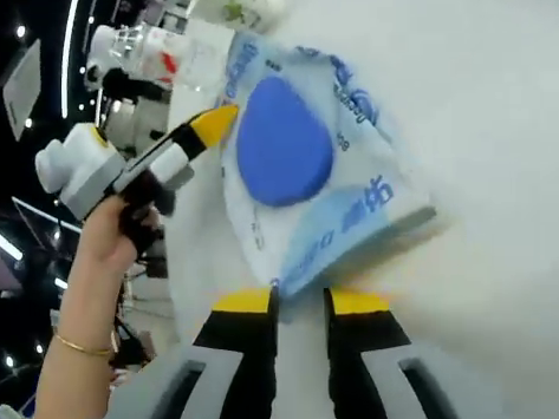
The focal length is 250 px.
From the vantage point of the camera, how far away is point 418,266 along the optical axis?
0.09 metres

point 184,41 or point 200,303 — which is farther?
point 200,303

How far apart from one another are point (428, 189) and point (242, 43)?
0.634ft

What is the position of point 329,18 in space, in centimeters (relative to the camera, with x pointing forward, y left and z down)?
(13.5, -3.3, -13.3)

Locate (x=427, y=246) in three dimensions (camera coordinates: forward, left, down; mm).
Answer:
(87, -58, 16)

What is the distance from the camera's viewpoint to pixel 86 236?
16.6cm

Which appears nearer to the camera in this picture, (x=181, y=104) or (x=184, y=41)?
(x=184, y=41)

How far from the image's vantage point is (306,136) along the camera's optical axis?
5.26 inches

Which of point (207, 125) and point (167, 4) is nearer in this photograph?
point (207, 125)

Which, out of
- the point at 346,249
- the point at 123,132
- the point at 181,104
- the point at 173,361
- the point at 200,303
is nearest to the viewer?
the point at 173,361

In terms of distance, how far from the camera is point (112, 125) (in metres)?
3.89

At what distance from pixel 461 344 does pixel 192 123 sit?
0.787ft

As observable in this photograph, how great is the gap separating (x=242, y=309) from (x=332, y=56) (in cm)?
13.5

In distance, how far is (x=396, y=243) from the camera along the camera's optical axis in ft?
0.32

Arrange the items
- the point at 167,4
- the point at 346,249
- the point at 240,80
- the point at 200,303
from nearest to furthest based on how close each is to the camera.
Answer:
the point at 346,249 < the point at 240,80 < the point at 200,303 < the point at 167,4

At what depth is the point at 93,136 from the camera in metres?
0.17

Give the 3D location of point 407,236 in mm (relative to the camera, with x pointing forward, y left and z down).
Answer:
(95, -53, 13)

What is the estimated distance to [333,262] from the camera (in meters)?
0.10

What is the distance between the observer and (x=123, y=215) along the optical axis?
0.629 feet

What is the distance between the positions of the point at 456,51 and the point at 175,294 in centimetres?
45.1

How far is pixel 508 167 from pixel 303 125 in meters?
0.11

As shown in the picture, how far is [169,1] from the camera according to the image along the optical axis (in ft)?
7.33

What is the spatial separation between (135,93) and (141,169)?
3.47 metres
